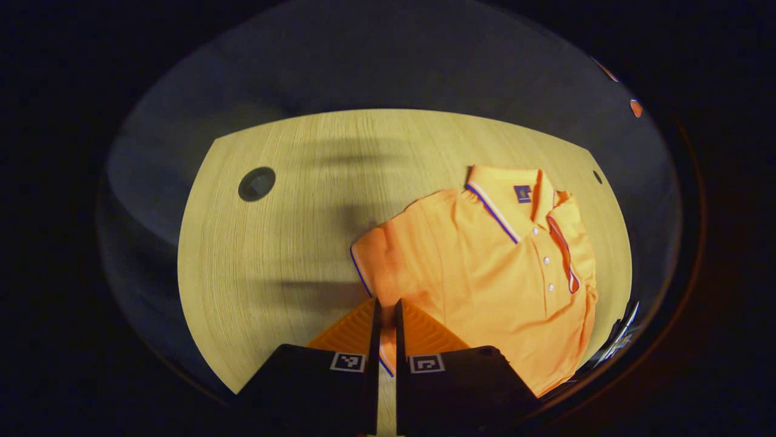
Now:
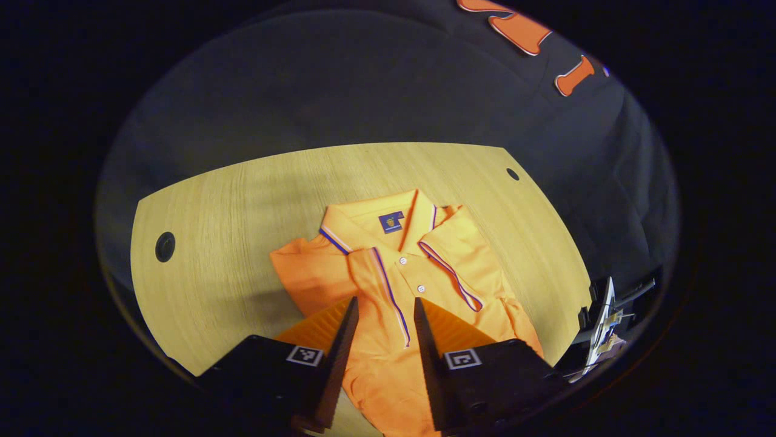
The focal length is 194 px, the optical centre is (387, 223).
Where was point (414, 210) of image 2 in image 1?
[541, 187]
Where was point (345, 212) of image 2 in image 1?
[491, 174]
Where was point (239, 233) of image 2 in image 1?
[370, 175]
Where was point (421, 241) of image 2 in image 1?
[548, 216]
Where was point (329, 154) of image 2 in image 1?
[459, 120]
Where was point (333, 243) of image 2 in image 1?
[481, 200]
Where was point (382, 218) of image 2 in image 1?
[516, 188]
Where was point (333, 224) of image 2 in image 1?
[482, 183]
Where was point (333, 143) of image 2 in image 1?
[464, 110]
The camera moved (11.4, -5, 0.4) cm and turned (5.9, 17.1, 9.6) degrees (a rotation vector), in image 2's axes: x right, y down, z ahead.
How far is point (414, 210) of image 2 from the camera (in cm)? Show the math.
Match in image 1: (541, 187)
Lens distortion: too large to triangulate
Depth by eye ~ 30.2 cm
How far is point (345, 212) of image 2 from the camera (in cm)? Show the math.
Match in image 1: (491, 174)
Lens distortion: too large to triangulate
Depth by eye ~ 27.8 cm
